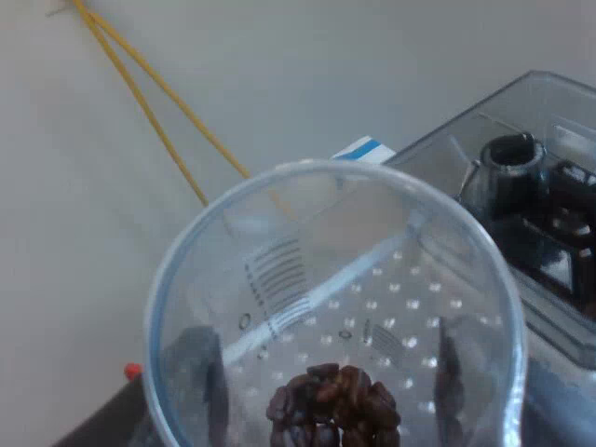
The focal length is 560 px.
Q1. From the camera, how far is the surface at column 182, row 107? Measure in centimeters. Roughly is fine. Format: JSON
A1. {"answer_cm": 95}

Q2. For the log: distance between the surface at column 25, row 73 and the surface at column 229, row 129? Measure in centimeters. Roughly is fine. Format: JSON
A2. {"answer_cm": 35}

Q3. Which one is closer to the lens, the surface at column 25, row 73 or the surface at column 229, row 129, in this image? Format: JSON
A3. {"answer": "surface at column 25, row 73"}

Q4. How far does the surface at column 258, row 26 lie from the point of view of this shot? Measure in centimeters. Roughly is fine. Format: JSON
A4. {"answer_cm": 98}

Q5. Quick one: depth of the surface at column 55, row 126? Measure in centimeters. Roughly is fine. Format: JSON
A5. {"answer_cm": 91}

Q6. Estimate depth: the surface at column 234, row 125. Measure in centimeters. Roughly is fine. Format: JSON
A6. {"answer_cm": 105}

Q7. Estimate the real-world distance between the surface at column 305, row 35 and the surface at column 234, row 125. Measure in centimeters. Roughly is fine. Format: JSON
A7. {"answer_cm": 21}

